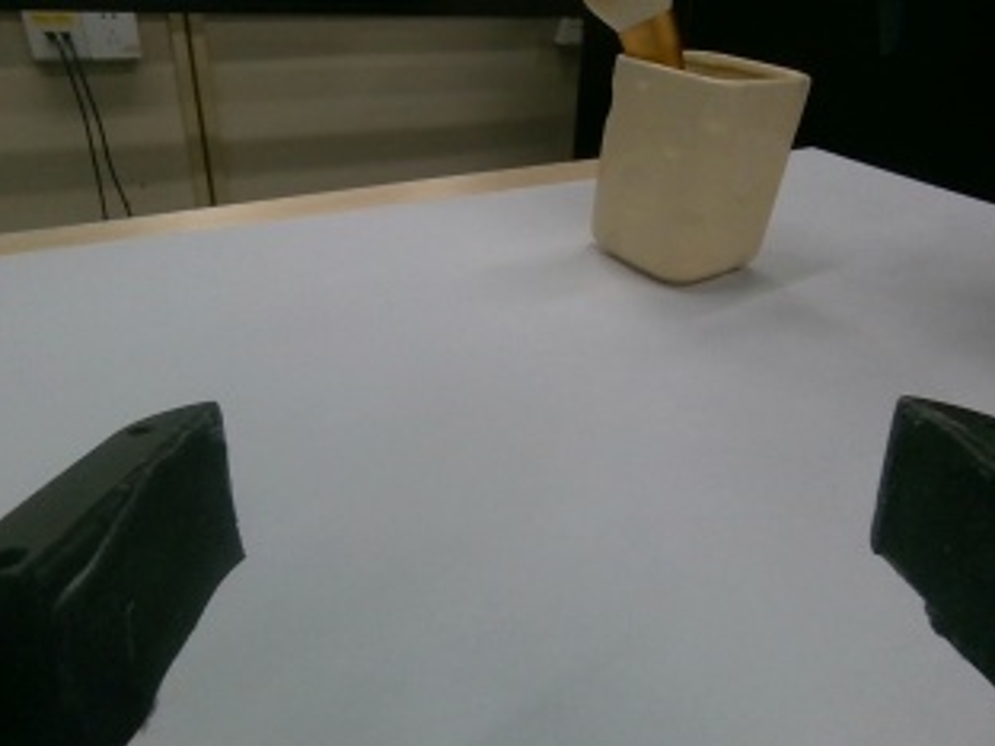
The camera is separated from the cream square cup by 0.33 meters.
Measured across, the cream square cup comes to 0.09 meters.
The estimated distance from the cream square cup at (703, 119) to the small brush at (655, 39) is 0.05 meters.
